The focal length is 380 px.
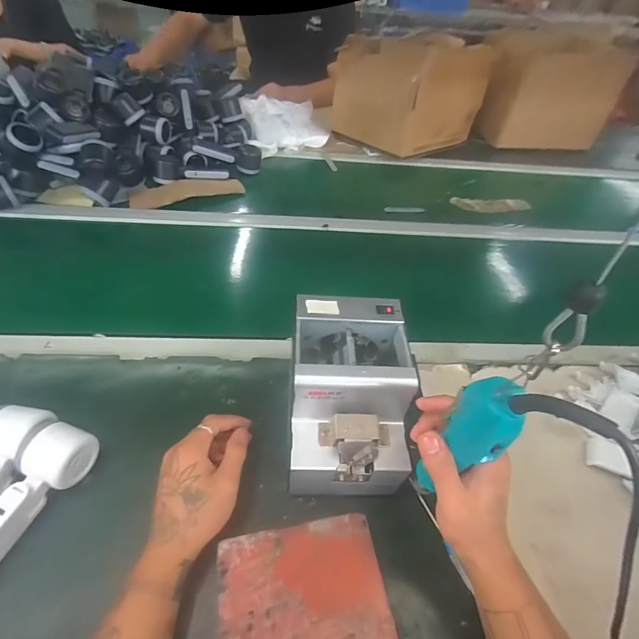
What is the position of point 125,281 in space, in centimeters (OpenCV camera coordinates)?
(-49.2, -9.7, 95.5)

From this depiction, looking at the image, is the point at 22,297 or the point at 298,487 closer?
the point at 298,487

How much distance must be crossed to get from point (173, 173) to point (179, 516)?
77.5cm

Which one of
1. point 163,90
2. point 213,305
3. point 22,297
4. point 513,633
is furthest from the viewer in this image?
point 213,305

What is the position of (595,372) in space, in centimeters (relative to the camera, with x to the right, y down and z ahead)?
(42.1, 8.1, 57.6)

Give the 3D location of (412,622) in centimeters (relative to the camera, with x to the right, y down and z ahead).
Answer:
(8.8, 28.6, 35.7)

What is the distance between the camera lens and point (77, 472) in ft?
1.326

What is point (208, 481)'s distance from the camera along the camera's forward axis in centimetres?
36.2

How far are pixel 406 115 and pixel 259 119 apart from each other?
42.4 cm

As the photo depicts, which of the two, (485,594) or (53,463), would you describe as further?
(53,463)

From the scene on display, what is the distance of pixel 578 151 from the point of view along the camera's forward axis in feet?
4.228

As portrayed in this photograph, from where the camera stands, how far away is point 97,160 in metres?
0.777

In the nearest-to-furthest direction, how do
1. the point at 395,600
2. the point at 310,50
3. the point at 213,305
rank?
the point at 395,600 < the point at 213,305 < the point at 310,50

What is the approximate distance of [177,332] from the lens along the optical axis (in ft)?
3.550

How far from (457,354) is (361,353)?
0.195 m

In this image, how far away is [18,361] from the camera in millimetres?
497

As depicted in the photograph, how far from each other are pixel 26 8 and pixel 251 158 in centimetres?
115.9

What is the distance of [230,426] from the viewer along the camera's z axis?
1.383 ft

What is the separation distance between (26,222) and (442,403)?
88.3cm

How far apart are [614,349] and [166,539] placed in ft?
2.341

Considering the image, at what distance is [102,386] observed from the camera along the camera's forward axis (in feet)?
1.600

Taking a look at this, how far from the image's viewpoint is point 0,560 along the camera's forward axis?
0.355m

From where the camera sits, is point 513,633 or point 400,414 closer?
point 513,633
